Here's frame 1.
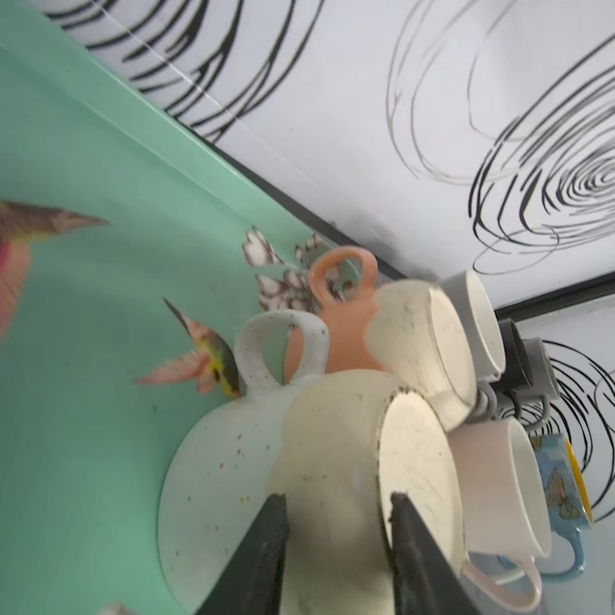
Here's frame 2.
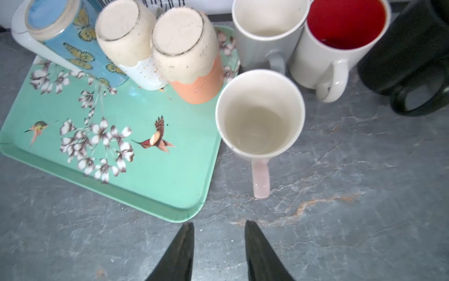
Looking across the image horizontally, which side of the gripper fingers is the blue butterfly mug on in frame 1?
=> right
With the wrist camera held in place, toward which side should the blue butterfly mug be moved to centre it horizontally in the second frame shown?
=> right
